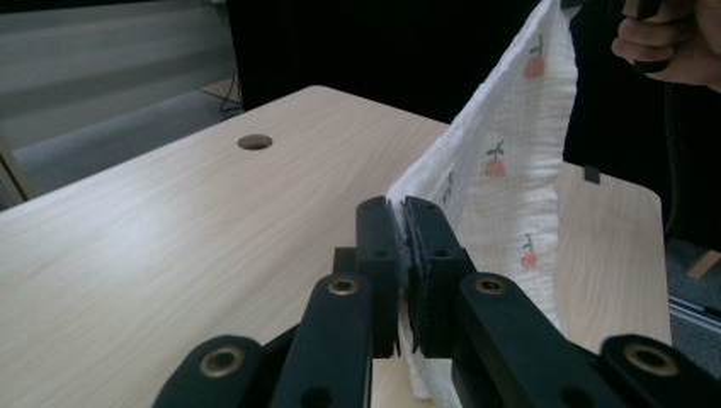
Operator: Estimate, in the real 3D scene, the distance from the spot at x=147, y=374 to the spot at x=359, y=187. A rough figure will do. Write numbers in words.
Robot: Eleven inches.
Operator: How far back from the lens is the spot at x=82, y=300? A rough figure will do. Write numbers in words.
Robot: Twelve inches.
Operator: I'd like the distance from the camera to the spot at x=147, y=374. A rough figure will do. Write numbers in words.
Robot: Ten inches.
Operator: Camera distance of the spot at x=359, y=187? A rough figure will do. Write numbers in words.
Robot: Eighteen inches.
